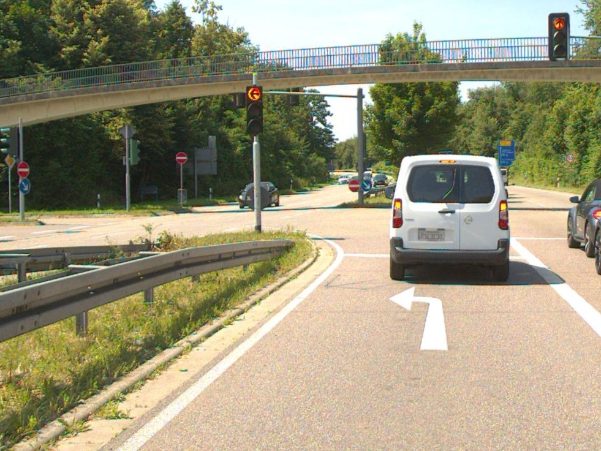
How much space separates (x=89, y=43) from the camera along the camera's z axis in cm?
6786

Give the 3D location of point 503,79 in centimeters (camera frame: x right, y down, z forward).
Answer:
(926, -632, 4429)

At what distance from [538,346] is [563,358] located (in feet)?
1.94

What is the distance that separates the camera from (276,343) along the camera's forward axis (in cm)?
908

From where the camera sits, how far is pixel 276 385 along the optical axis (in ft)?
24.1

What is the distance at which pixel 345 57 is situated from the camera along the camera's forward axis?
46203 millimetres

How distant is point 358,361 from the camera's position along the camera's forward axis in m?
8.20

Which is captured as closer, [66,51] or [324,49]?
[324,49]

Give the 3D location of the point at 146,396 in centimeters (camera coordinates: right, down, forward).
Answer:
(-105, 112, 702)

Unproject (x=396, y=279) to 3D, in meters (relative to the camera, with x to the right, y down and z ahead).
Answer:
(1.41, 0.76, 14.57)

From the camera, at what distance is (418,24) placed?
66.5m

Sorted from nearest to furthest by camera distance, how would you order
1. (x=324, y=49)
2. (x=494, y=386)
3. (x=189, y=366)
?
1. (x=494, y=386)
2. (x=189, y=366)
3. (x=324, y=49)

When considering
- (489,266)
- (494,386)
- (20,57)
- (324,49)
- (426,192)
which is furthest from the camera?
(20,57)

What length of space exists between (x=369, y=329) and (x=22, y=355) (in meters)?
3.47

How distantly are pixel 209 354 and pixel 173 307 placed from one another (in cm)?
212

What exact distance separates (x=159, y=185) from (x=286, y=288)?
6860cm

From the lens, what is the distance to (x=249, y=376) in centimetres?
768

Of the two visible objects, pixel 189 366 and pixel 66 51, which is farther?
pixel 66 51

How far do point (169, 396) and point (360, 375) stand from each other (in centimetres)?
149

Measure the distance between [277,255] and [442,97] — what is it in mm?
40654

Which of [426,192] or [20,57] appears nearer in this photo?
[426,192]

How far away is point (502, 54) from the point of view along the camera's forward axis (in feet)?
141

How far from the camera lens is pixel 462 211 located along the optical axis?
14078 millimetres
